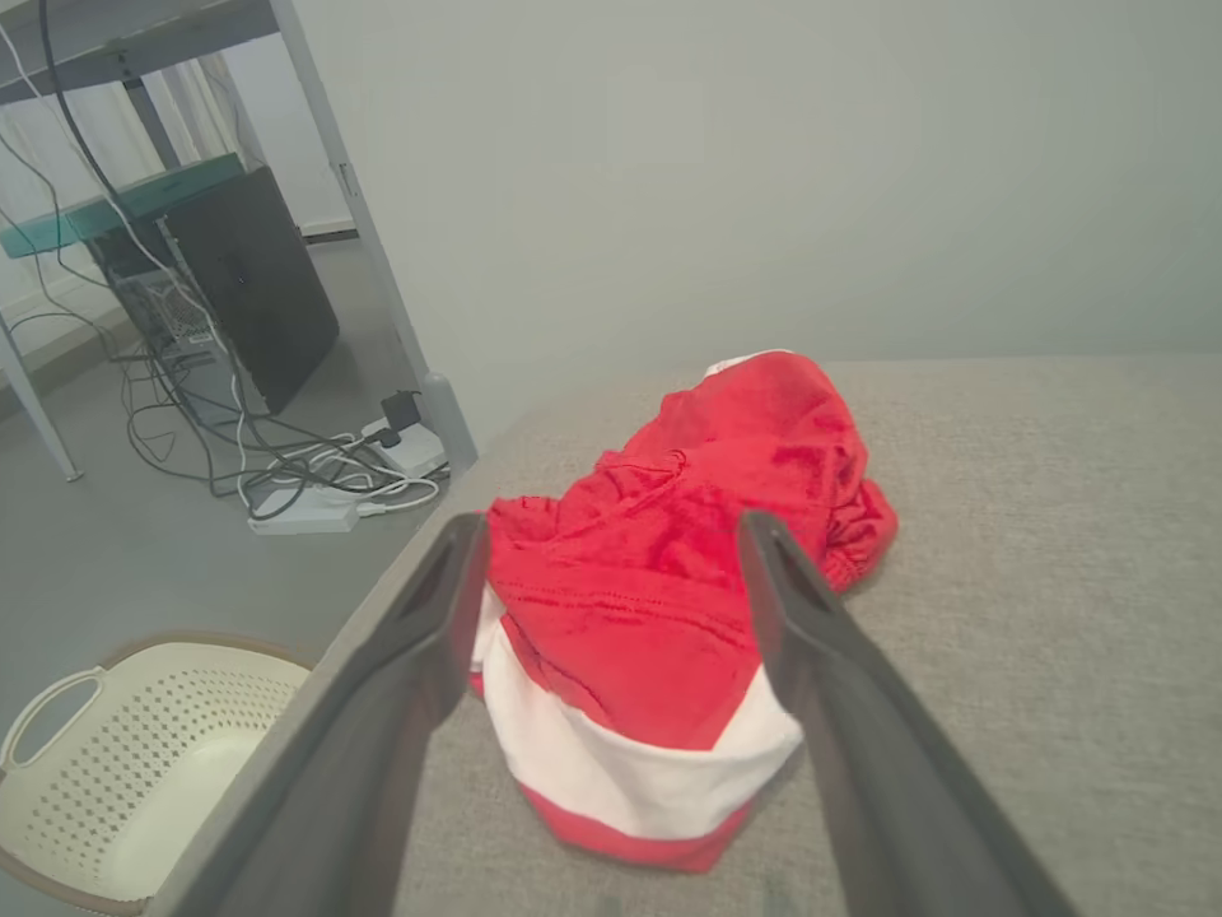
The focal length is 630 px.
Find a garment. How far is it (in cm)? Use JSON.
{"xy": [674, 600], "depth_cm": 22.3}
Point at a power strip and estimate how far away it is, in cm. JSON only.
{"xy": [318, 498], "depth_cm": 110.0}
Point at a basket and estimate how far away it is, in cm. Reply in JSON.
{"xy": [125, 763], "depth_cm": 65.8}
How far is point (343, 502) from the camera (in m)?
1.073
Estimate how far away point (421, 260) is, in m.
0.746
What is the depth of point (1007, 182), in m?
0.546
